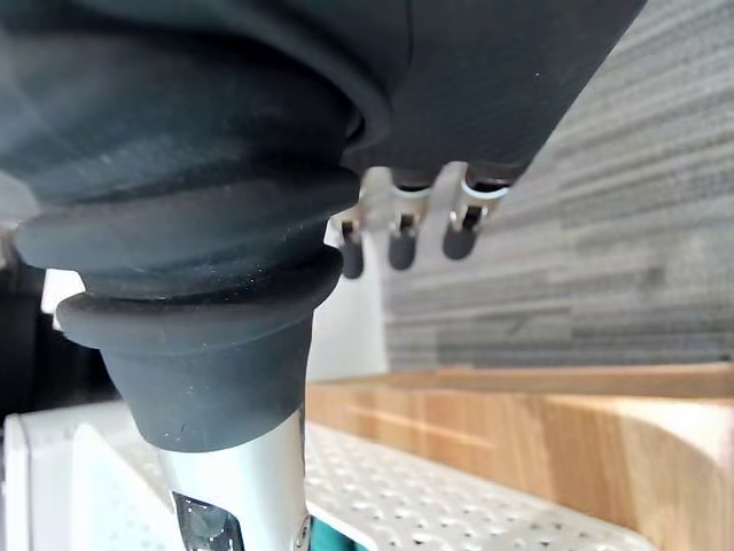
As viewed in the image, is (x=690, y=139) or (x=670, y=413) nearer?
(x=670, y=413)

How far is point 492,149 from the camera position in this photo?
76 millimetres

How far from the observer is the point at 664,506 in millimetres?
104

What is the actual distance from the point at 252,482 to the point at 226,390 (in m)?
0.028

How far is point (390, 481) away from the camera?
206mm

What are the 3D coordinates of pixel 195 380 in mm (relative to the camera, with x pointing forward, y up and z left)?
(65, -17, 30)

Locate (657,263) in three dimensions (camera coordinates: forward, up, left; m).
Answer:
(0.449, 0.036, -0.390)

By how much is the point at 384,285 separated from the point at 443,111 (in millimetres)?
698

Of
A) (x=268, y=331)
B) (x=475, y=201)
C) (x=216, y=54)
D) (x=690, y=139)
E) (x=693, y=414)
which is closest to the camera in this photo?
(x=216, y=54)

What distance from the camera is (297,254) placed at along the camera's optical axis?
6.2cm

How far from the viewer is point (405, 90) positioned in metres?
0.053

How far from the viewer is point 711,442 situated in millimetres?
98

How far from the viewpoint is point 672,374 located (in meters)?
0.131

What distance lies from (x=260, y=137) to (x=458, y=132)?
0.140ft

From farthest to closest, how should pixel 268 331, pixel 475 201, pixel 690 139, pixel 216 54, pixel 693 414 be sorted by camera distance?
1. pixel 690 139
2. pixel 475 201
3. pixel 693 414
4. pixel 268 331
5. pixel 216 54

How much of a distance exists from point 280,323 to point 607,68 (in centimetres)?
65.2

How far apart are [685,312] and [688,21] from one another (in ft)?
1.236

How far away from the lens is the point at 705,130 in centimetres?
42.0

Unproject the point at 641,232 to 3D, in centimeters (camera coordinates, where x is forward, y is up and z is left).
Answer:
(46.1, 7.8, -37.9)

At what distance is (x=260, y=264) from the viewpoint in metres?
0.058

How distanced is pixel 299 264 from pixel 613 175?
0.580 meters

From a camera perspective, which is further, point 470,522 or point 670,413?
point 470,522

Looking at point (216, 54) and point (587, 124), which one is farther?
point (587, 124)
